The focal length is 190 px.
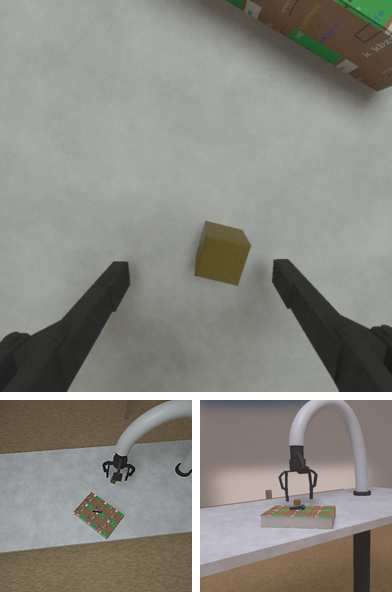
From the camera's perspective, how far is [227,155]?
0.452 ft

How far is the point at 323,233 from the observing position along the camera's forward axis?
0.481 ft

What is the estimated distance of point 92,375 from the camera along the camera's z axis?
17.9cm

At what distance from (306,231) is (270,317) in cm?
8.1

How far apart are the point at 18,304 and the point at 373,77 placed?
0.31m

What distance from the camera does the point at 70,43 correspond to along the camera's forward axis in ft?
0.42

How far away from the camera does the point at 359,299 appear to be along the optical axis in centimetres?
15.7

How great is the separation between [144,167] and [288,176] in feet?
0.34

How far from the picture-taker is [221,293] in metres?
0.16

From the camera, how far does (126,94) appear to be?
132 mm

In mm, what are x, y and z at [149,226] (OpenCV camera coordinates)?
(-36, 24, 150)

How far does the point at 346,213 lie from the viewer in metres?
0.14

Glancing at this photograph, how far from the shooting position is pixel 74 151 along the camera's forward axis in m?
0.14

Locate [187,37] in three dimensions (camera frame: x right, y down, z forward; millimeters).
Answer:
(-6, -102, 124)

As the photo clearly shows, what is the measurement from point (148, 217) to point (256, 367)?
0.550 ft

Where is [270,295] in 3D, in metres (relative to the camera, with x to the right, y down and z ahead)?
(0.062, 0.082, 0.158)
